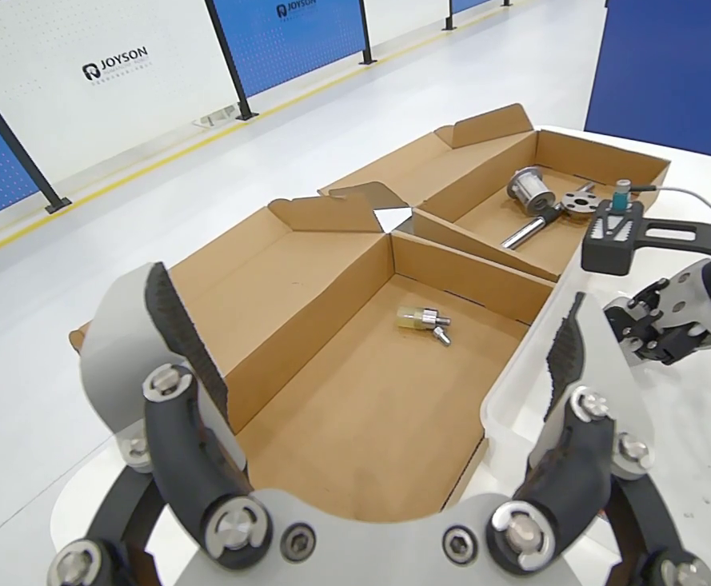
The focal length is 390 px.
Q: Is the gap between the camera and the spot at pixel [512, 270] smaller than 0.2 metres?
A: no
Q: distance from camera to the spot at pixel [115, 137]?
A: Maybe 2.44 metres.
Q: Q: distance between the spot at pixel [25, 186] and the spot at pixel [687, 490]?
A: 3.03 metres or so.
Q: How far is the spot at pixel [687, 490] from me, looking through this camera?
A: It's roughly 0.28 metres from the lens.
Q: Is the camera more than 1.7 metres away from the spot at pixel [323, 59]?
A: yes
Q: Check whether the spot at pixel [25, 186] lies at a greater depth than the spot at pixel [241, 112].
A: no
